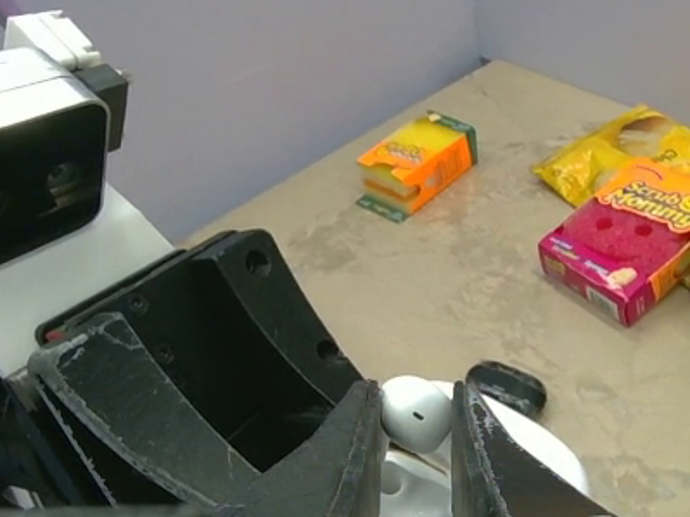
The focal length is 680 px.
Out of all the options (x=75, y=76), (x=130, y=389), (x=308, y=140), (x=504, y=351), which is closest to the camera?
(x=130, y=389)

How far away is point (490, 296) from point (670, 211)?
172 mm

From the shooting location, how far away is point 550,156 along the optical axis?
755 mm

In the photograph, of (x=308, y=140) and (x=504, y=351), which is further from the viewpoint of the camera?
(x=308, y=140)

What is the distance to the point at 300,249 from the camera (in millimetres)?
731

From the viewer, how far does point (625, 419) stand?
1.594ft

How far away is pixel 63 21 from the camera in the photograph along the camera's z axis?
0.629ft

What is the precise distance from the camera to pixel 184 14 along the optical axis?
0.731 m

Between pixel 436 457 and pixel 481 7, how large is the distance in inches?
34.73

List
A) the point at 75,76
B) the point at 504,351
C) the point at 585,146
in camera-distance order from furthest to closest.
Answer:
the point at 585,146 → the point at 504,351 → the point at 75,76

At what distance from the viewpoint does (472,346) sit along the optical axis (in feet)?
1.888

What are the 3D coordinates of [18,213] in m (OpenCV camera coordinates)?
(-0.074, -0.010, 0.166)

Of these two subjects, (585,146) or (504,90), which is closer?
(585,146)

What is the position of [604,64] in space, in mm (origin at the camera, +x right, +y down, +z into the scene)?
(310, -232, 803)

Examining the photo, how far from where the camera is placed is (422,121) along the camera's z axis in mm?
772

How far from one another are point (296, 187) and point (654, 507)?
534 millimetres

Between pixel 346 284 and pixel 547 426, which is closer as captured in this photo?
pixel 547 426

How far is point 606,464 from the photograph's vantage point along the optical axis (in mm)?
463

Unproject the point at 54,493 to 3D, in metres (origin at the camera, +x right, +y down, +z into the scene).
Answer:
(-0.084, 0.069, 0.203)

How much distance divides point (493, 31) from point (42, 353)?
0.887 metres

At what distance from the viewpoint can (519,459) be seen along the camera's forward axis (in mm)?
94

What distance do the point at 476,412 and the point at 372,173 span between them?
0.629m

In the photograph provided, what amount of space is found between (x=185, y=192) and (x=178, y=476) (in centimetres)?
68.3
